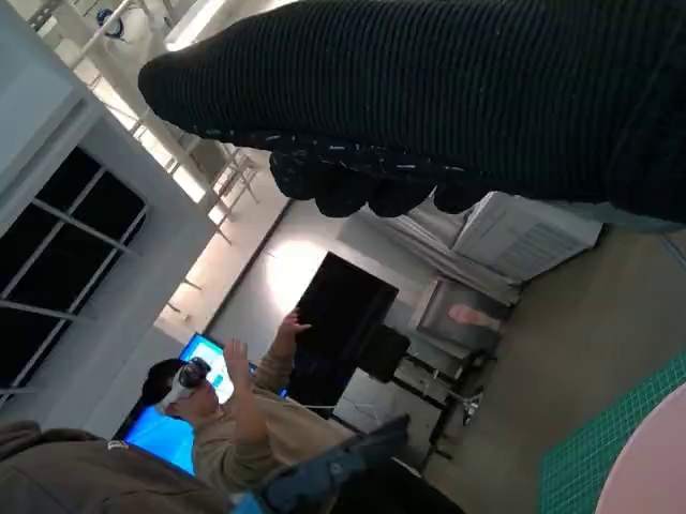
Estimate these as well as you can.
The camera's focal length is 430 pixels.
Is point 546,116 located more distant from the camera compared to the person at 215,419? Answer yes or no.
no
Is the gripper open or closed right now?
I can't tell for sure, because only a black ribbed, glove-like part is visible along the top.
Please tell me the depth of point 311,66 as seen from the camera. Measure in cm.
about 7.3 cm
is point 217,63 nearer to camera compared to point 257,436
Answer yes or no.
yes
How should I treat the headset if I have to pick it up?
Gently, without touching the lenses.
Would you say point 276,96 sits under 10 cm away from the camera? Answer yes or no.
yes
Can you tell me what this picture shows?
A tilted view of an indoor workspace with a black ribbed gripper finger or glove across the top, someone in a headset raising their hands, screens behind them, and a green cutting mat at the lower right.
